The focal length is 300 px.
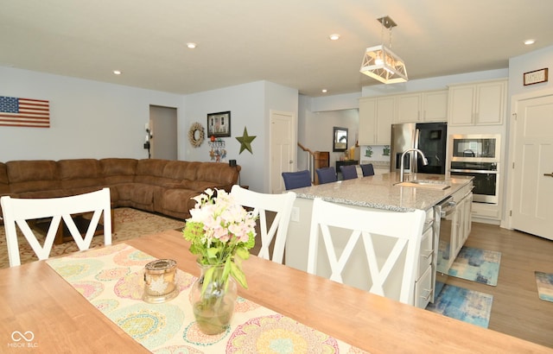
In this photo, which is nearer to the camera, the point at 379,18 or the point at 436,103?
the point at 379,18

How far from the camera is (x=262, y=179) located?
245 inches

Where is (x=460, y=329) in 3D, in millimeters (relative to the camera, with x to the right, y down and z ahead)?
(479, 396, 791)

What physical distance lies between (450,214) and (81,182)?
6.01 metres

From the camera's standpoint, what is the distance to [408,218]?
1.11 meters

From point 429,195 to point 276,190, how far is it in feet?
14.3

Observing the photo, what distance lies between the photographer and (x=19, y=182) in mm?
5035

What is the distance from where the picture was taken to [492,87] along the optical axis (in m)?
4.86

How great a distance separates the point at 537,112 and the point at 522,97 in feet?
1.12

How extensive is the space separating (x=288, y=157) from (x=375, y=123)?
6.51ft

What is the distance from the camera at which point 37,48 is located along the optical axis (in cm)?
420

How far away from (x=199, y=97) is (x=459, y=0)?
5.81 meters

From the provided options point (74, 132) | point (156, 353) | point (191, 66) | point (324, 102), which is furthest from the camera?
point (324, 102)

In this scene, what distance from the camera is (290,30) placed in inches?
138

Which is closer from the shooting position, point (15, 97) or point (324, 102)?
point (15, 97)

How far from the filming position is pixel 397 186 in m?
3.03

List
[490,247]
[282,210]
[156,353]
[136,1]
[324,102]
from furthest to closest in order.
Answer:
1. [324,102]
2. [490,247]
3. [136,1]
4. [282,210]
5. [156,353]

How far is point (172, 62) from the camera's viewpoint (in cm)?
483

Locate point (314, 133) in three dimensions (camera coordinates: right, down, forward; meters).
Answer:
(1.05, -1.19, 8.28)

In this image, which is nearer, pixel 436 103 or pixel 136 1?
pixel 136 1

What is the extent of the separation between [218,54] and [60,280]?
13.0 feet

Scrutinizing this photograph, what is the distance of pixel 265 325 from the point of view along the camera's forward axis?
0.81 meters

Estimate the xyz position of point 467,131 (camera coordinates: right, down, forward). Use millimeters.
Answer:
(3216, -766, 5137)
